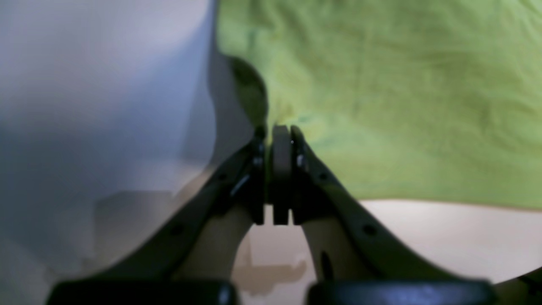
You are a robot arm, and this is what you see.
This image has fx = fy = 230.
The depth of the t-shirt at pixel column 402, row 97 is 17 centimetres.
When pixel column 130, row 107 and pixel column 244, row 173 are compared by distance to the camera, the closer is pixel column 244, row 173.
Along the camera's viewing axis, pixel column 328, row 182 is 8 centimetres out.
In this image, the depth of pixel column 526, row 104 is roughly 17 centimetres.
